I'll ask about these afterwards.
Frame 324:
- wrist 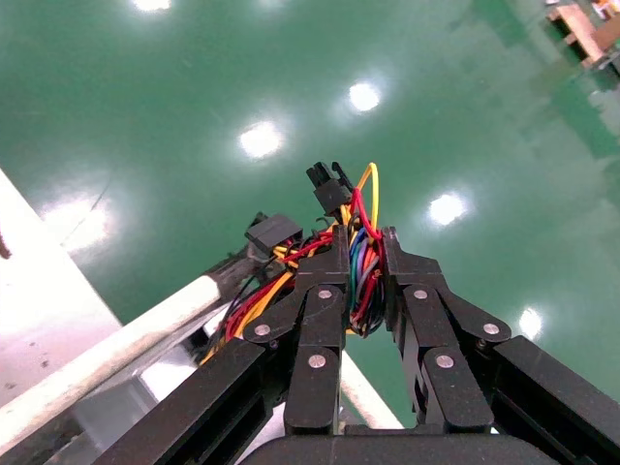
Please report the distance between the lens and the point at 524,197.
It's roughly 264 centimetres from the lens.

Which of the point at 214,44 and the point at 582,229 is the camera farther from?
The point at 582,229 is the more distant one.

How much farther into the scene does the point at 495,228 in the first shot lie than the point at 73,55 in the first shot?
The point at 495,228 in the first shot sits 91 centimetres further back.

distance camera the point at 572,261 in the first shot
Around 265 centimetres.

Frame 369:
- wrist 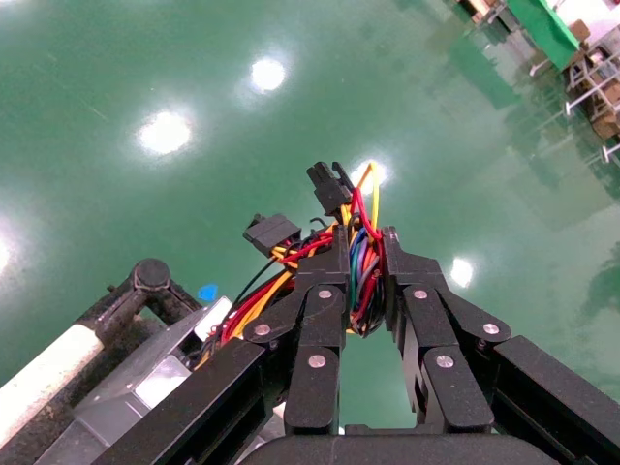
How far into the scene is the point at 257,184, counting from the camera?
Its depth is about 173 centimetres.

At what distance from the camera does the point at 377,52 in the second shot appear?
Estimated at 289 centimetres.

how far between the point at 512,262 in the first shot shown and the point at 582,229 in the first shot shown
approx 101 centimetres

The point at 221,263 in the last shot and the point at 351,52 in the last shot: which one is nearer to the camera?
The point at 221,263 in the last shot is nearer the lens.

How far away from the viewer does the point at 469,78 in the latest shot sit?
Close to 370 centimetres.

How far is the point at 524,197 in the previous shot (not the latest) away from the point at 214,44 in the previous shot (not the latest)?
I get 205 centimetres.

